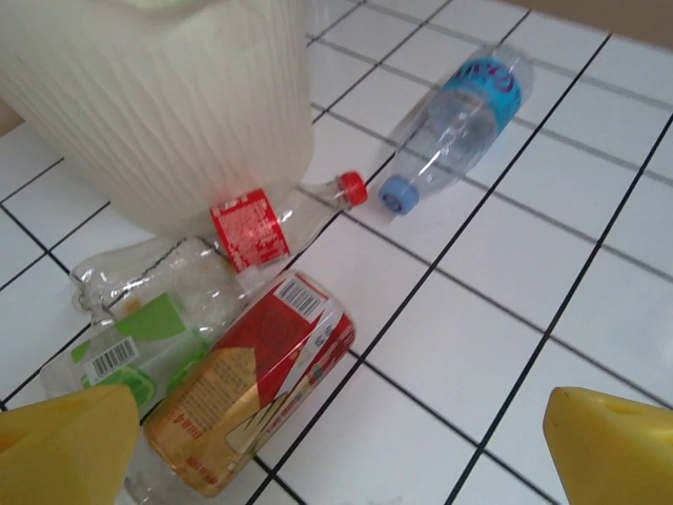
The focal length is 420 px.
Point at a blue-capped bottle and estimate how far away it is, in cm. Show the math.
Position in the image: (449, 136)
Edges: (426, 105), (482, 154)
Size in pixels = sqrt((482 - 426)**2 + (154 - 105)**2) = 74 px
Real size ~ 6.6 cm
Distance = focal length * real size / size in pixels = 420 * 6.6 / 74 = 37.5 cm
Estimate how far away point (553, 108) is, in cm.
43.4
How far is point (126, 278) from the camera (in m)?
0.370
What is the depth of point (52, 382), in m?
0.280
